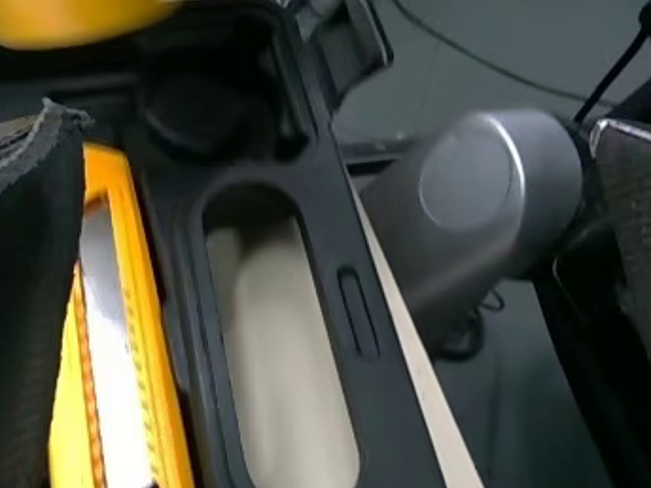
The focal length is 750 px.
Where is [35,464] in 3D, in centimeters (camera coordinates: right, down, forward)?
(-3.0, 2.3, 7.7)

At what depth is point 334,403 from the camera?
0.641 feet

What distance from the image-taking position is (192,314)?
0.636ft

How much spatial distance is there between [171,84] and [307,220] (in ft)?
0.21

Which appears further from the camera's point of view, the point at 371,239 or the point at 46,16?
the point at 371,239

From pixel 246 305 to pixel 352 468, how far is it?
5.3 centimetres

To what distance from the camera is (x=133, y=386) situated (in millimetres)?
179

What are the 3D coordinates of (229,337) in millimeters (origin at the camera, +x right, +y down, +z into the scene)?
(-26, 25, 204)

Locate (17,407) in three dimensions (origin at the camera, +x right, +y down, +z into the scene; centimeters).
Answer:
(-2.9, 1.6, 7.0)

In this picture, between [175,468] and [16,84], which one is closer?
[175,468]

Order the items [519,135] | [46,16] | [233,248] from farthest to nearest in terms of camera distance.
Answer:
1. [519,135]
2. [233,248]
3. [46,16]

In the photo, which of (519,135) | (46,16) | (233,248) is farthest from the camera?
(519,135)

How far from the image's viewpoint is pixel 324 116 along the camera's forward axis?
0.761 feet

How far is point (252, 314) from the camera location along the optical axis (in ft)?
0.69

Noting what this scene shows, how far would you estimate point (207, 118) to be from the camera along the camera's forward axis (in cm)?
22.8

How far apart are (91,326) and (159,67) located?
0.09 metres

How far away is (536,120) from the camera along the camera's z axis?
1.416 ft

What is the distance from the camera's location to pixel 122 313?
19.1 centimetres

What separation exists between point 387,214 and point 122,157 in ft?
0.93

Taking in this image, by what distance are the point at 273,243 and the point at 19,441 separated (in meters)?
0.15

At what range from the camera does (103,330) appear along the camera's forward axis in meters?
0.19

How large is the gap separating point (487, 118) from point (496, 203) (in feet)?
0.18
